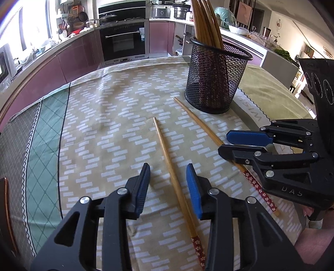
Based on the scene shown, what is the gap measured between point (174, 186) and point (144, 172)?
37 mm

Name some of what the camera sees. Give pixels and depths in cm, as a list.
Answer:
- tablecloth (94, 125): 15.7 cm

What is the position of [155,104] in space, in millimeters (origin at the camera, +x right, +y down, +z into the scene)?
(-19, -46, 188)

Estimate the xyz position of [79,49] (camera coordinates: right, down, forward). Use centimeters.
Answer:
(-98.5, -95.7, 93.7)

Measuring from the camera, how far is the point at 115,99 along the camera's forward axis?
19.3 centimetres

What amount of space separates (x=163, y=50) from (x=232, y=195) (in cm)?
249.4

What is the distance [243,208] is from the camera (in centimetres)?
6.1

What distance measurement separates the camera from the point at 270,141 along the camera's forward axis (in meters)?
0.112

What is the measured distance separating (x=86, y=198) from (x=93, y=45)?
2284mm

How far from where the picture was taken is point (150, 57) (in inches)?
80.47

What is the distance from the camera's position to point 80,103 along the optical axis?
18.3cm

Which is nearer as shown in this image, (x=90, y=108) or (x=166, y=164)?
(x=166, y=164)

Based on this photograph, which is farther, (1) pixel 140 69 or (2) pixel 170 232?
(1) pixel 140 69

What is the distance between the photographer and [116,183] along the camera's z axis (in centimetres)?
11.7

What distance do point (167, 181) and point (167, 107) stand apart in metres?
0.106

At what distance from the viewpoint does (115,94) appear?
0.653 ft

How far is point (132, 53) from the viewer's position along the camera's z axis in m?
1.884

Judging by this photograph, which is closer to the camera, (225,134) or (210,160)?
(210,160)
